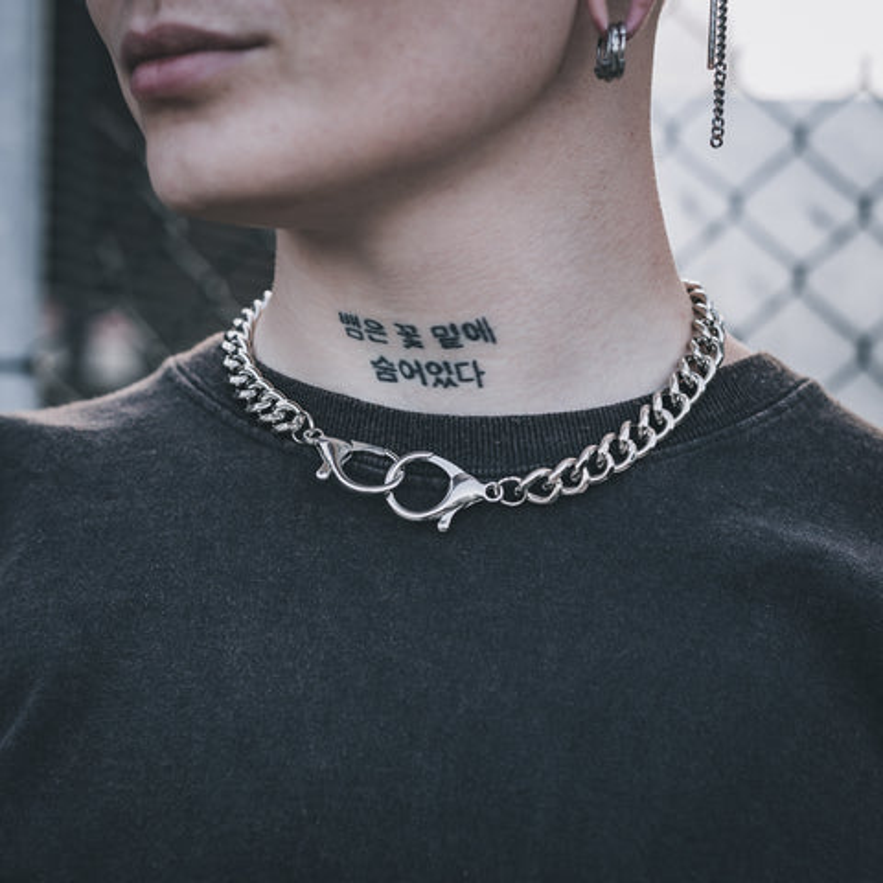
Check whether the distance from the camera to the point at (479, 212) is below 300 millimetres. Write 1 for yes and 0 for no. 0
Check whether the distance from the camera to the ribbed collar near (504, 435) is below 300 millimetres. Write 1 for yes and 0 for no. 0
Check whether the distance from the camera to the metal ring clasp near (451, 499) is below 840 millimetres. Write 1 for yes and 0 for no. 1
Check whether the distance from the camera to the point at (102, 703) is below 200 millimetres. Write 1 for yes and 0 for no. 0
